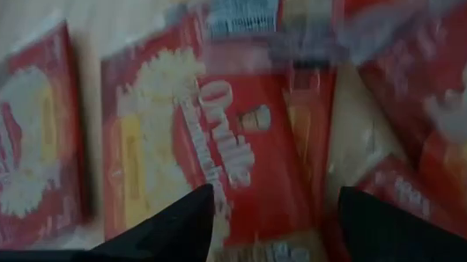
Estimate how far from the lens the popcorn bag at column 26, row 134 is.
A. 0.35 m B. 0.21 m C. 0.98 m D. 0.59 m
B. 0.21 m
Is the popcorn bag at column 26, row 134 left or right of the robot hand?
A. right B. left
B. left
